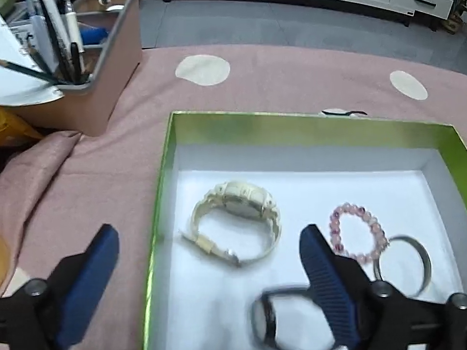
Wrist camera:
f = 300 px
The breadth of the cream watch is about 7.1 cm.
